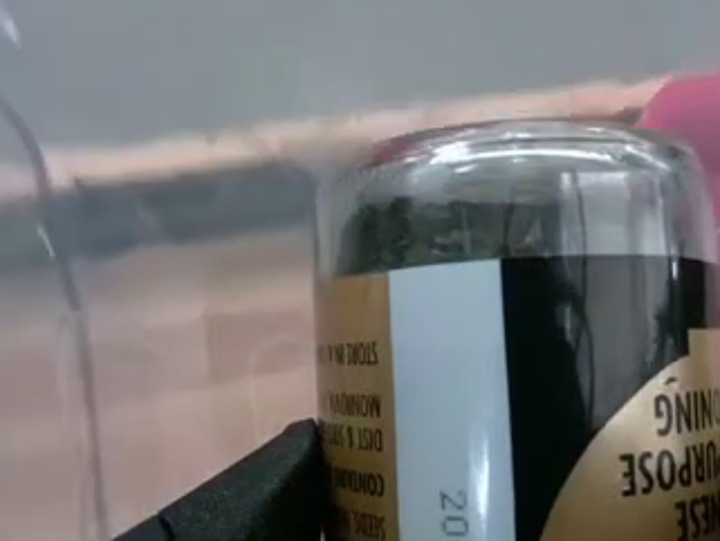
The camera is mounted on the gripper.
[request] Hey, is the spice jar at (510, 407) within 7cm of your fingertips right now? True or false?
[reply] True.
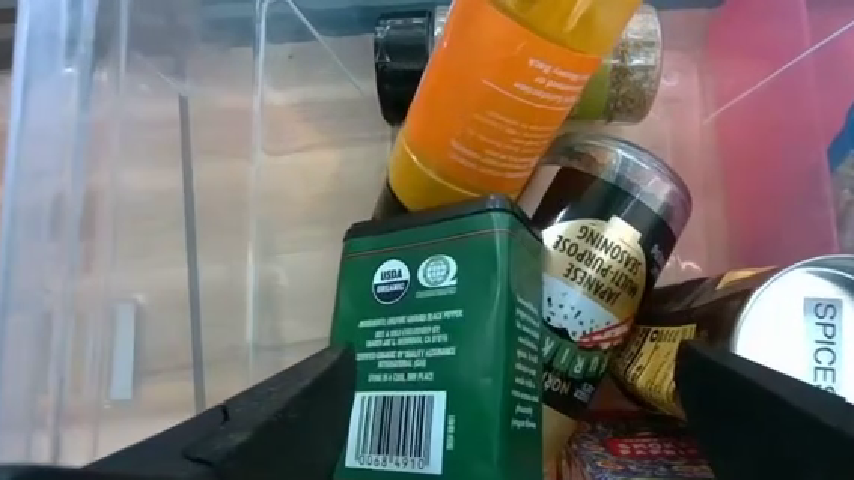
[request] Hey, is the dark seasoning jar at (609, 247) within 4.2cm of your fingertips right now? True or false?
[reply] False.
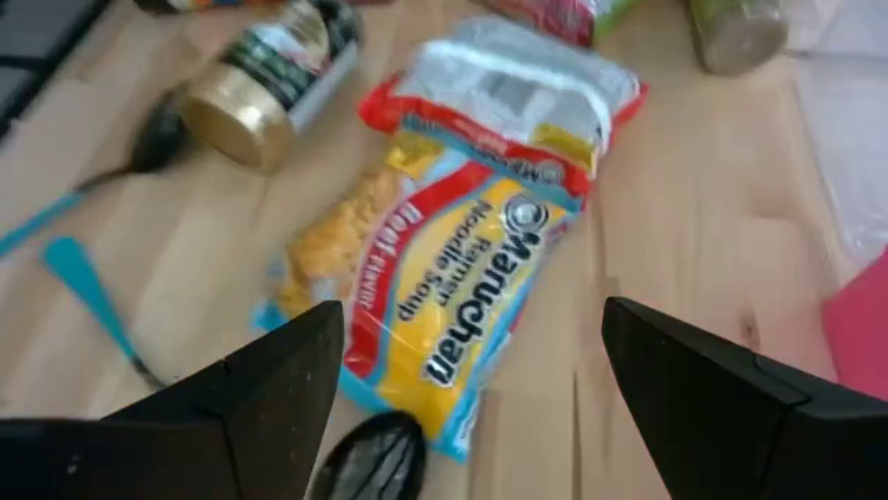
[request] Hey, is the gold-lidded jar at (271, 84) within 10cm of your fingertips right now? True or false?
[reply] False.
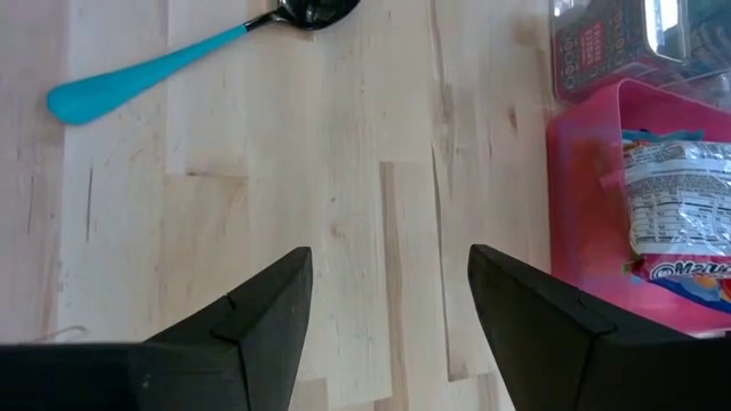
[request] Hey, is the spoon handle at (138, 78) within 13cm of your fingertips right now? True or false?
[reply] False.
